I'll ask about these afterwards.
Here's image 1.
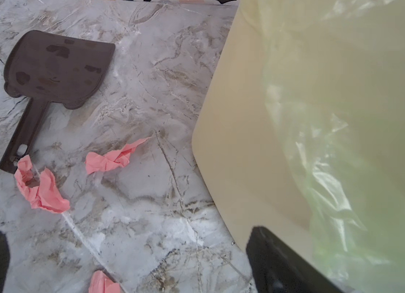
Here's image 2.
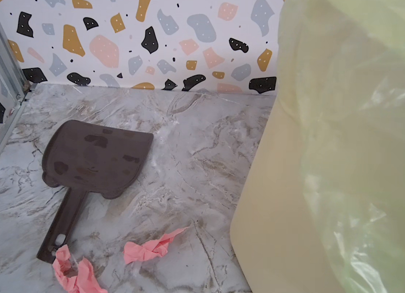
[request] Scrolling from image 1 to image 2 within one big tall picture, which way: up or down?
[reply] up
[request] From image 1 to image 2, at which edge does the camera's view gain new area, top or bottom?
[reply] top
